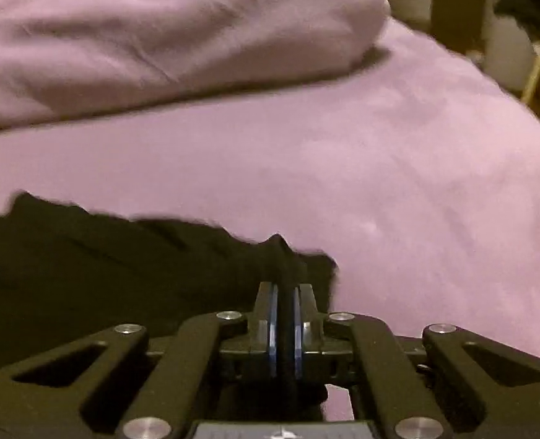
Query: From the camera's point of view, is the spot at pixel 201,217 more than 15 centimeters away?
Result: yes
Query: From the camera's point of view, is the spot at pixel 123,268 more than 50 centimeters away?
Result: no
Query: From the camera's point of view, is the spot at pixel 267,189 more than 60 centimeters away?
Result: no
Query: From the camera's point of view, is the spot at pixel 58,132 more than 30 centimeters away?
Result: yes
